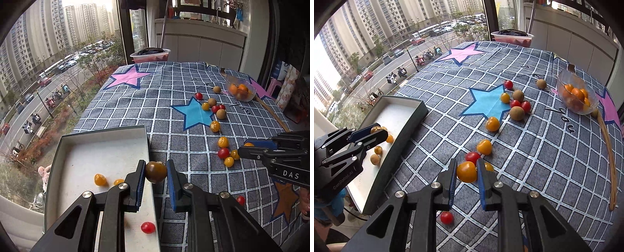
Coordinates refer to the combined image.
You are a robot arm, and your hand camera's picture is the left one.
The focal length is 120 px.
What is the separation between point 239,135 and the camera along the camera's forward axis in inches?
9.39

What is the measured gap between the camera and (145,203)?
16.5 centimetres

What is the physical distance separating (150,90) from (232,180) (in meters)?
0.33

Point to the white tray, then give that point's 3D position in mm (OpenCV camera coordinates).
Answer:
(104, 149), at (-109, 35, 234)

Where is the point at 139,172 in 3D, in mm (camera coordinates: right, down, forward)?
(-14, 34, 96)

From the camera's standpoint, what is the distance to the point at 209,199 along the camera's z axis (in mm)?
66

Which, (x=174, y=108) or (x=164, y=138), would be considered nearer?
(x=164, y=138)

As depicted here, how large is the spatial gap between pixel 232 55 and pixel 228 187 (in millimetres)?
1635

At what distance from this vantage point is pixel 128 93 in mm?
367

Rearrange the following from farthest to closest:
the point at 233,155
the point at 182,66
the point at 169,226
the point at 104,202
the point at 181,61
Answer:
the point at 181,61
the point at 182,66
the point at 233,155
the point at 169,226
the point at 104,202

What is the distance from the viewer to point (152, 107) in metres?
0.32

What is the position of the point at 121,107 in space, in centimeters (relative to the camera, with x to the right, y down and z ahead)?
(-9.8, -7.1, 32.6)

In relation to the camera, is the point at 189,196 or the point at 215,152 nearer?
the point at 189,196

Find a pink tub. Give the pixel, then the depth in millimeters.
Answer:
(150, 56), 856 millimeters

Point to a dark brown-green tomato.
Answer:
(156, 172)

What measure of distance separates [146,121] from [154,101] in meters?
0.08

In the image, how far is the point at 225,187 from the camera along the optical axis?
6.79 inches

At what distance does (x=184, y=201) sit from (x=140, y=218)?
0.13 m

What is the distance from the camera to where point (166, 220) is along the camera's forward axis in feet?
0.49

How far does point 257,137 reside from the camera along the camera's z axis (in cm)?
23.0
